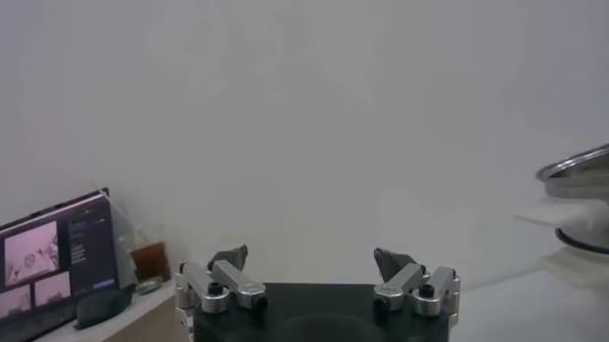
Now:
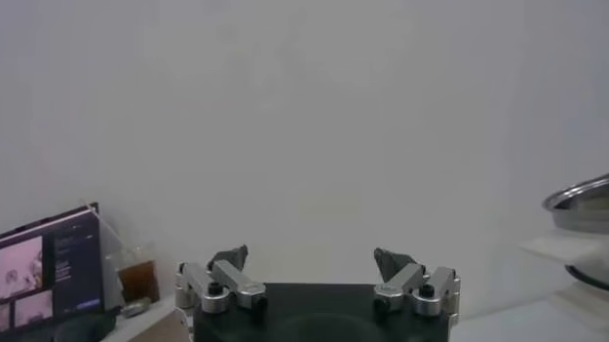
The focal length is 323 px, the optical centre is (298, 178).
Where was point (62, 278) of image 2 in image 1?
[78, 260]
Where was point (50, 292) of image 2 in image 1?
[67, 274]
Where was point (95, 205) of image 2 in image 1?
[106, 189]
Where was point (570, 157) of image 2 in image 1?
[569, 132]
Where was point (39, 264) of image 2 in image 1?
[55, 247]
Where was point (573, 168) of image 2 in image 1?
[572, 143]
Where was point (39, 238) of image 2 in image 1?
[53, 223]
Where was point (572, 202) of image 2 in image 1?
[565, 173]
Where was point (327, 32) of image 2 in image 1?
[328, 13]
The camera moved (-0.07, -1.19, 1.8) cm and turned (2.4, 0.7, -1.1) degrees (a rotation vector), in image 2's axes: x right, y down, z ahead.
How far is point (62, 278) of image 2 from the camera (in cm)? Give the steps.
Match in image 1: (78, 260)
Lens distortion: small
Without the rotation = (78, 260) rotated by (-2.4, -0.7, 1.1) degrees = (68, 271)
Parallax in y = 271 − 278 = -7 px, too small to triangulate
Depth ≈ 76.0 cm
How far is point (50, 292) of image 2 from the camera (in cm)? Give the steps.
Match in image 1: (67, 274)
Lens distortion: small
Without the rotation = (67, 274) rotated by (-2.4, -0.7, 1.1) degrees = (56, 285)
Parallax in y = 285 − 292 = -7 px, too small to triangulate
Depth ≈ 75.8 cm
